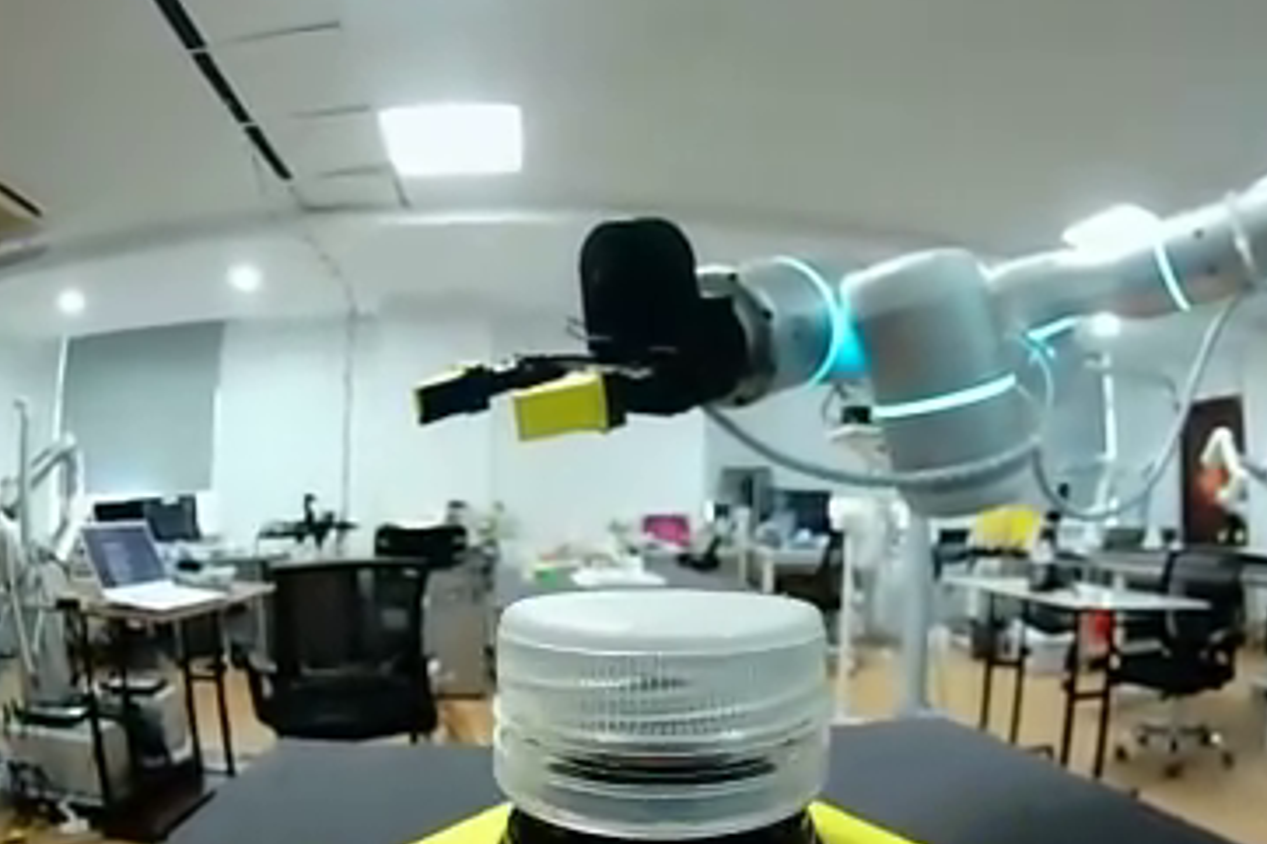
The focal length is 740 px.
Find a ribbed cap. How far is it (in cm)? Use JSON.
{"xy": [663, 709], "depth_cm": 8.6}
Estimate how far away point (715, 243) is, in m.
3.160
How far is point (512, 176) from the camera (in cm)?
267.6
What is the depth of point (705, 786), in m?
0.087
